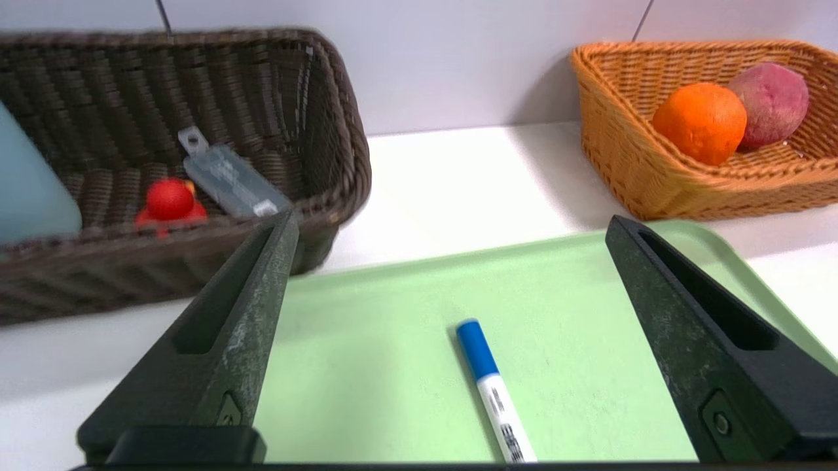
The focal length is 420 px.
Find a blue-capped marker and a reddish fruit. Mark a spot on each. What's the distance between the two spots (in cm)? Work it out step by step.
Blue-capped marker: pixel (488, 385), depth ≈ 24.6 cm
Reddish fruit: pixel (769, 104), depth ≈ 38.7 cm
Difference across the image ≈ 35.3 cm
Depth difference = 38.7 - 24.6 = 14.1 cm
Distance = √(difference across the image² + depth difference²) = √(35.3² + 14.1²) = 38.0 cm
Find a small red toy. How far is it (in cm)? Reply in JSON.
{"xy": [166, 201], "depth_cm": 28.1}
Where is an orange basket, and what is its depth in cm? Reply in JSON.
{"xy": [628, 190], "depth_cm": 36.2}
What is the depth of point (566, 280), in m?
0.32
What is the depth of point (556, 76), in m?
0.42
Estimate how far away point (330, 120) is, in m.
0.29
